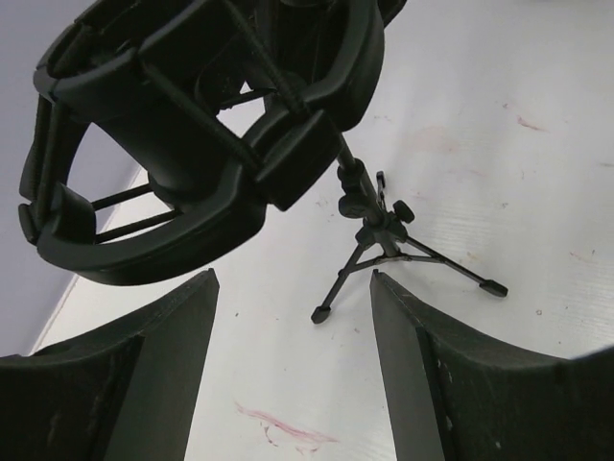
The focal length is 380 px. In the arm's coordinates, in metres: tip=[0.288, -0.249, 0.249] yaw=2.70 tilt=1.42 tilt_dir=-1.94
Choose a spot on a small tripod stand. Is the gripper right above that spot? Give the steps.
Small tripod stand: pixel (382, 228)
Going straight down, the gripper lands at: (406, 377)
Offset right in the image ≈ 0.012 m (measured parallel to the ground, though from here the point appears left of the landing spot)
Offset up in the image ≈ 0.097 m
Image right, in the arm's axes = (cos(yaw), sin(yaw)) = (cos(2.70), sin(2.70)) = (-0.904, 0.427)
Image up, in the arm's axes = (-sin(yaw), cos(yaw)) = (-0.427, -0.904)
Move = offset right × image right + offset up × image up = 0.012 × (-0.904, 0.427) + 0.097 × (-0.427, -0.904) = (-0.052, -0.083) m
New position = tip + move = (0.288, -0.249) + (-0.052, -0.083) = (0.236, -0.332) m
Length of the move = √((-0.052)² + (-0.083)²) = 0.098 m
Lined up (within 0.02 m)? 0.098 ≥ 0.02, so no
